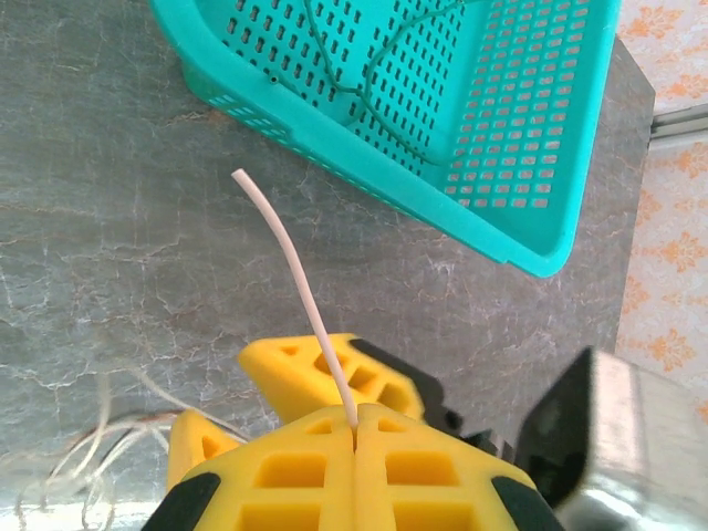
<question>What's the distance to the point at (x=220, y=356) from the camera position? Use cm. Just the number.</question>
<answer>24.8</answer>
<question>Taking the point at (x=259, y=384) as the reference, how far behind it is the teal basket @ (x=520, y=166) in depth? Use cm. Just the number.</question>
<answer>14.0</answer>
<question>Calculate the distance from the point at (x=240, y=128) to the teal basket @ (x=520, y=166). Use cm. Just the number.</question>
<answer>18.8</answer>
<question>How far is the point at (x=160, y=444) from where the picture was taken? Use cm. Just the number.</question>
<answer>23.0</answer>
